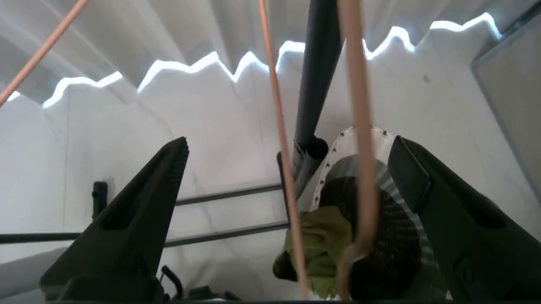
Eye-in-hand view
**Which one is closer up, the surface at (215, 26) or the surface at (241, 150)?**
The surface at (215, 26).

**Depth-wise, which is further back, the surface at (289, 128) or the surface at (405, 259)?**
The surface at (289, 128).

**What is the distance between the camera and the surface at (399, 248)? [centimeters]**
About 83.8 centimetres.

